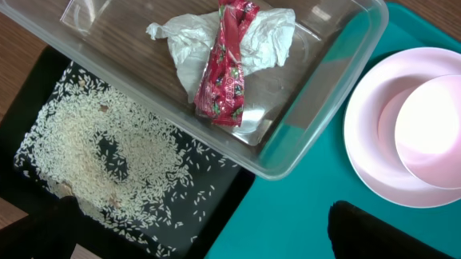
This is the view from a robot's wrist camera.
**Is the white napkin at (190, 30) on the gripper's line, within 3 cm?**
No.

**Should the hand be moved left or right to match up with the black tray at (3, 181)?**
left

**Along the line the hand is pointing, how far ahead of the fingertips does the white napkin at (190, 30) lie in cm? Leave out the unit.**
20.1

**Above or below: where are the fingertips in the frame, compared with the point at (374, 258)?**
Above.

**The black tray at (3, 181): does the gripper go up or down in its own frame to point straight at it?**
down

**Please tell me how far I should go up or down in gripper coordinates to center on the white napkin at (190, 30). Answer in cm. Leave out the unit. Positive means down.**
-3.8

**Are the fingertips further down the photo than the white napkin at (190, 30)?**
Yes.

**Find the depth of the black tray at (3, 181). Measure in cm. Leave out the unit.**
30.7

